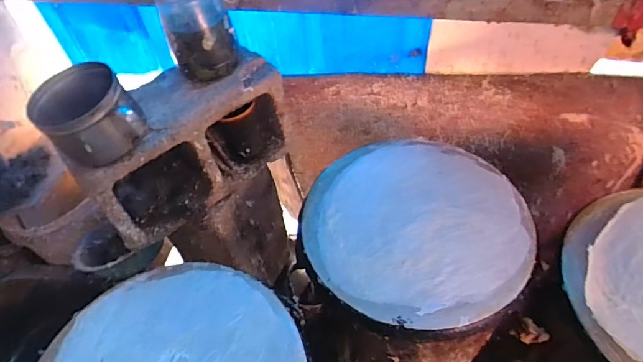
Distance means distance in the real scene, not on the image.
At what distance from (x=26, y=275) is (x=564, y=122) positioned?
1235 millimetres

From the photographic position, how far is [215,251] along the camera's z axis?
36.63 inches

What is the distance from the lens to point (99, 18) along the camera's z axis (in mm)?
984

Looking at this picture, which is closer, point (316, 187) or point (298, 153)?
point (316, 187)

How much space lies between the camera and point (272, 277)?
1120mm

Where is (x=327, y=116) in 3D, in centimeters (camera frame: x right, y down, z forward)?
(1.5, -16.0, 107.1)

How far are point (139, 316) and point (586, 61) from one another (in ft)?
2.923

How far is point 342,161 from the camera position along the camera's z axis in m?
0.817

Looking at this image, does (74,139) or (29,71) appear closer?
(74,139)

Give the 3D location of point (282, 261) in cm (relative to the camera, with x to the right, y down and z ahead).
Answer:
(-10.4, 21.2, 114.4)

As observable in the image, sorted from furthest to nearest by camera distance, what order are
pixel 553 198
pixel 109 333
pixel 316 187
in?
pixel 553 198, pixel 316 187, pixel 109 333

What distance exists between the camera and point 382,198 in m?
0.751

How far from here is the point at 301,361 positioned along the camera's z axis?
586 mm

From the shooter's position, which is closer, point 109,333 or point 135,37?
point 109,333

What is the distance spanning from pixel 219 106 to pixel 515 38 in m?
0.564

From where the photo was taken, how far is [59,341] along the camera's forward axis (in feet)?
2.058

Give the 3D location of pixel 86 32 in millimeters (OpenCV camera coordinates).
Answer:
(-551, -347, 1016)

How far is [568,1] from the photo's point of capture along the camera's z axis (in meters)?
0.706

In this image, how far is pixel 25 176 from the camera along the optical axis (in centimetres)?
91.9

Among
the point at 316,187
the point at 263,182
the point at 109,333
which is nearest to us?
the point at 109,333

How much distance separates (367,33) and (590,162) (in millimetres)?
590

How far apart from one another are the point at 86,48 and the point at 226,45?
52.0cm

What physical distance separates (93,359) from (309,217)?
37.5 centimetres
